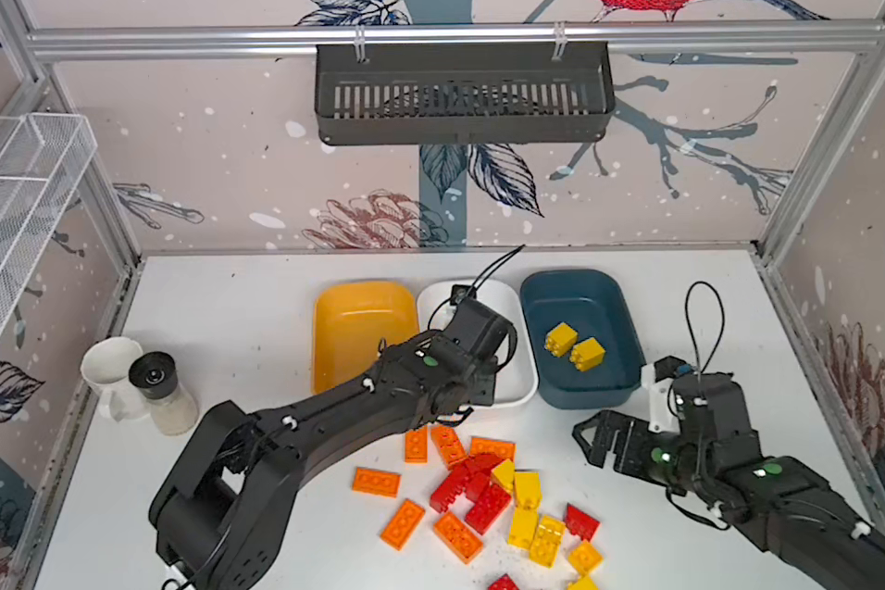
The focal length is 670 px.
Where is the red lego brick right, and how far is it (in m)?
(581, 524), 0.880 m
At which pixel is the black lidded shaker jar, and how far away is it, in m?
(155, 371), 0.930 m
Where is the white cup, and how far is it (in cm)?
(105, 362), 96.0 cm
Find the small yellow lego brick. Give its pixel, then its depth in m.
(586, 557), 0.869 m
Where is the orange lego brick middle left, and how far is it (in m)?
(402, 521), 0.902 m
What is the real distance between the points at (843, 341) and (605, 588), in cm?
57.4
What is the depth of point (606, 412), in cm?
77.9
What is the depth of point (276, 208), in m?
1.213
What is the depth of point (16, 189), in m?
0.884
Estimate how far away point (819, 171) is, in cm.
112.2
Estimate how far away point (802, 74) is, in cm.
100.4
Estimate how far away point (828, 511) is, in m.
0.562
